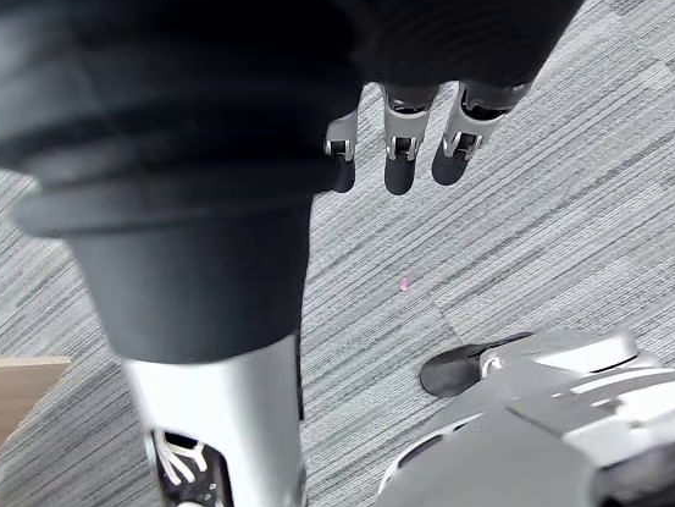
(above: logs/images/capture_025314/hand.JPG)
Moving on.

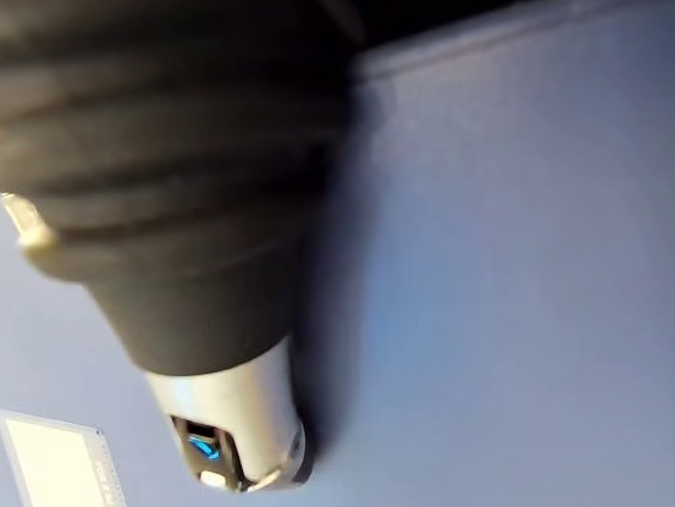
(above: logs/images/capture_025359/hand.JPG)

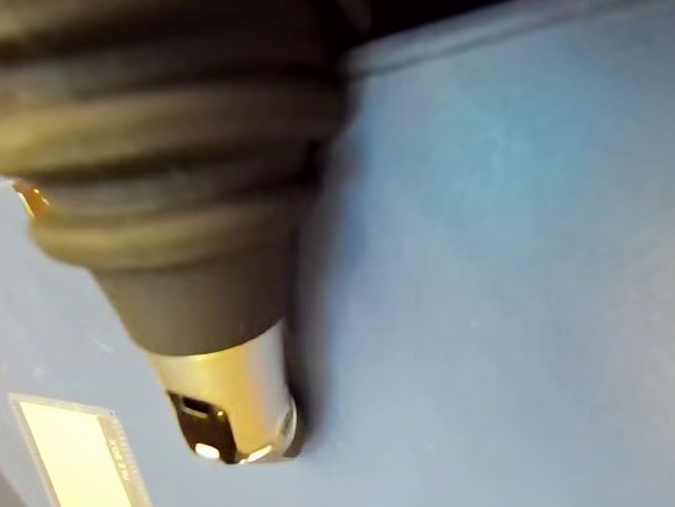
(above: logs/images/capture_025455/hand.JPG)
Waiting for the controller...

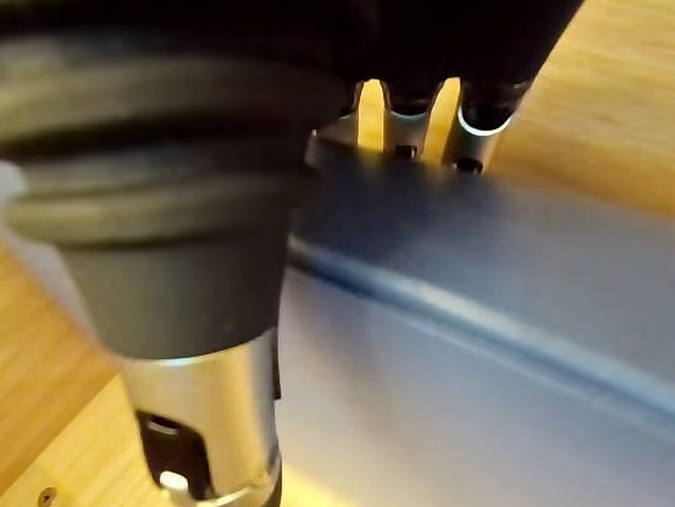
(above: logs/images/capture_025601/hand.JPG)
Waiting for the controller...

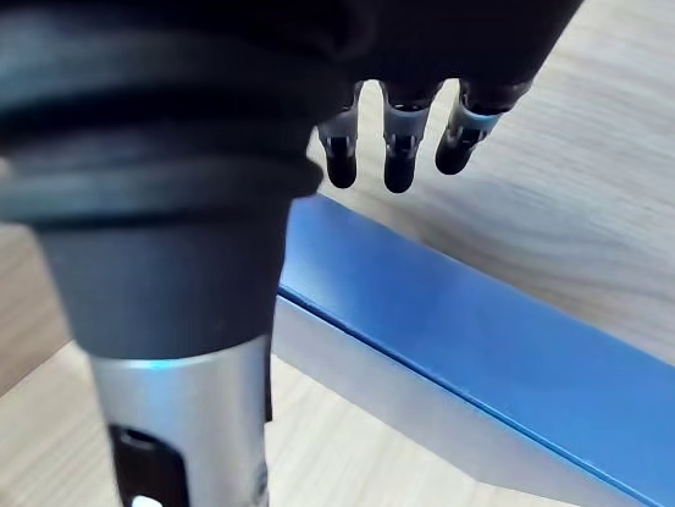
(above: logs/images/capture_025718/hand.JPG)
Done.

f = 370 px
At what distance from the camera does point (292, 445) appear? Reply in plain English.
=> In camera coordinates, point (292, 445) has a depth of 29.2 cm.
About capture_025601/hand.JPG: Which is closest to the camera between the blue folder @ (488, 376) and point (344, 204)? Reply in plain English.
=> Of the blue folder @ (488, 376) and point (344, 204), the one in front from the camera's view is the blue folder @ (488, 376).
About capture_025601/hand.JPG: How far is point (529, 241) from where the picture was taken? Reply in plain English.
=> Looking through the camera, point (529, 241) is about 8.3 cm away.
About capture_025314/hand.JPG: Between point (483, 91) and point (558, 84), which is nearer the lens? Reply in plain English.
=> Of point (558, 84) and point (483, 91), the camera is closer to point (483, 91).
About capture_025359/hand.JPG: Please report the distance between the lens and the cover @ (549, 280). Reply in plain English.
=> The cover @ (549, 280) appears at a camera distance of 7.6 cm.
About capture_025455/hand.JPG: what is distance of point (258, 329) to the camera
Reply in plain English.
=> From where the picture was taken, point (258, 329) is about 9.2 cm away.
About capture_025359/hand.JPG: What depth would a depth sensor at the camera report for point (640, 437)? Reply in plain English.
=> In camera coordinates, point (640, 437) has a depth of 7.4 cm.
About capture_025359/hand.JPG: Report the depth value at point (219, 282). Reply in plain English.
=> Relative to the camera, point (219, 282) sits at a depth of 7.3 cm.
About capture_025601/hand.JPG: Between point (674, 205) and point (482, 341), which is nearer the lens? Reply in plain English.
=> Checking point (482, 341) against point (674, 205), the one with less depth is point (482, 341).
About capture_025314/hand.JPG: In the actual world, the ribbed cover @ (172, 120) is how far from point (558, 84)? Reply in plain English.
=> Measured in 3D, the distance from the ribbed cover @ (172, 120) to point (558, 84) is 72.3 cm.
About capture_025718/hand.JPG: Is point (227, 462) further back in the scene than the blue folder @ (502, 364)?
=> No.
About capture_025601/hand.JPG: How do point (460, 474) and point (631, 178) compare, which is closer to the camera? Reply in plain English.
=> Of point (460, 474) and point (631, 178), nearest the camera position is point (460, 474).
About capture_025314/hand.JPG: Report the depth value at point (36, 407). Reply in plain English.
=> From where the picture was taken, point (36, 407) is about 78.8 cm away.
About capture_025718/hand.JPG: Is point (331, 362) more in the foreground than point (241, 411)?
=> No.
